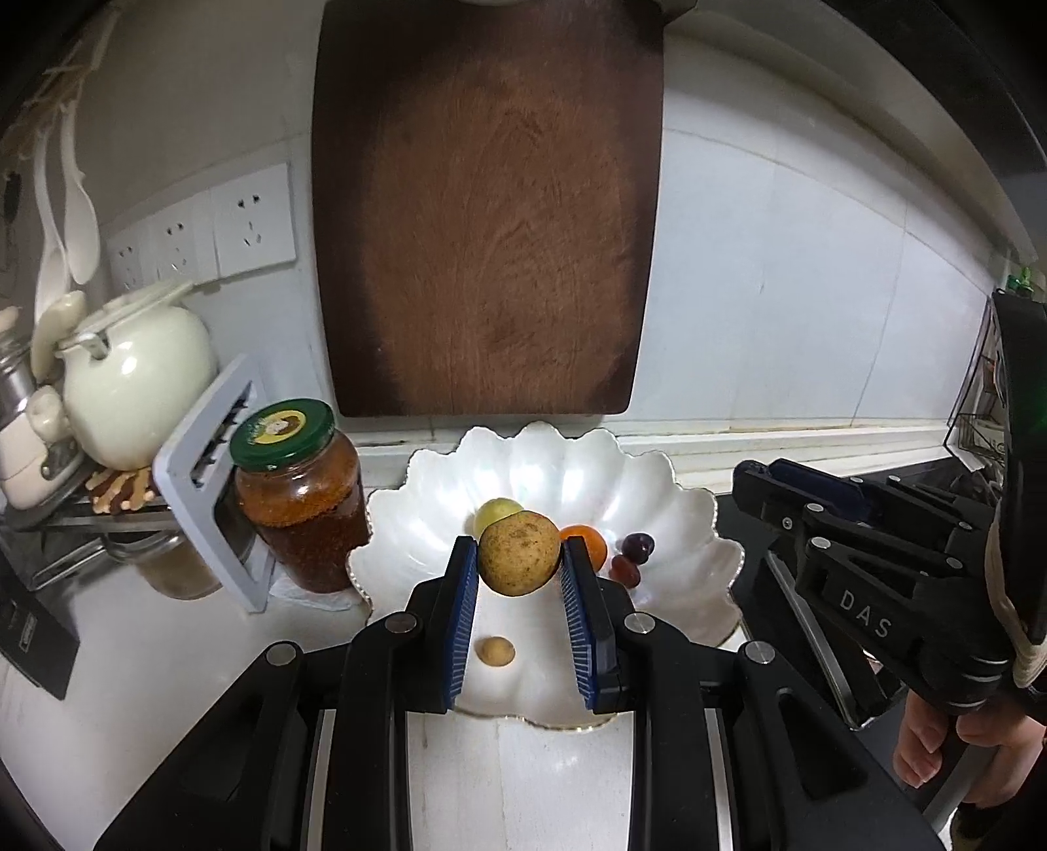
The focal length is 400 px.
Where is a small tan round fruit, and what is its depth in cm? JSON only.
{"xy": [521, 544], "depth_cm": 11.0}
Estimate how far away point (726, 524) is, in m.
0.370
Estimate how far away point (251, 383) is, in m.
0.310
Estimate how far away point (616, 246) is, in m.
0.279
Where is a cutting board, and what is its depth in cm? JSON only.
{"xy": [489, 146], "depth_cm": 23.0}
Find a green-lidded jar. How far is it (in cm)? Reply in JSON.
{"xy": [300, 489], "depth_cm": 24.0}
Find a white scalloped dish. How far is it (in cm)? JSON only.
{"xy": [583, 480], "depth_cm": 38.8}
